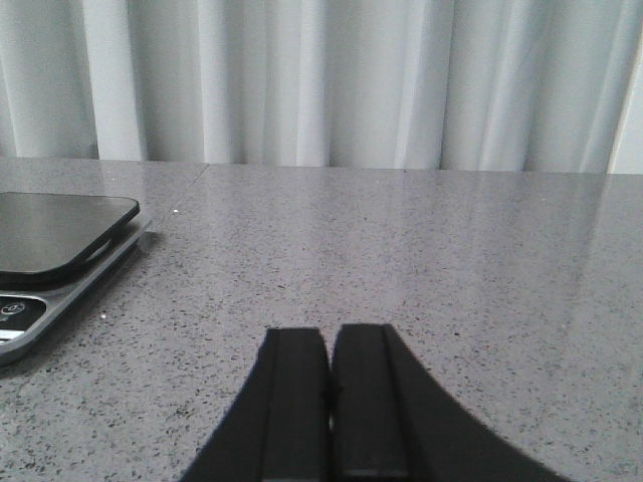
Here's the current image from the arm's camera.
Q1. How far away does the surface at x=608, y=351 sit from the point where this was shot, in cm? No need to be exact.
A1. It's roughly 30 cm from the lens.

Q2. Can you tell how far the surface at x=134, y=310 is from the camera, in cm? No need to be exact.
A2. The surface at x=134, y=310 sits about 32 cm away.

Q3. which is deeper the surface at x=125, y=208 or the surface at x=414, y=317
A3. The surface at x=125, y=208 lies farther out.

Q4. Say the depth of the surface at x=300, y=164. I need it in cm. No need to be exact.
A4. Its depth is about 70 cm.

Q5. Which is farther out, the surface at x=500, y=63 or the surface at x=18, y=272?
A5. The surface at x=500, y=63, it's more distant.

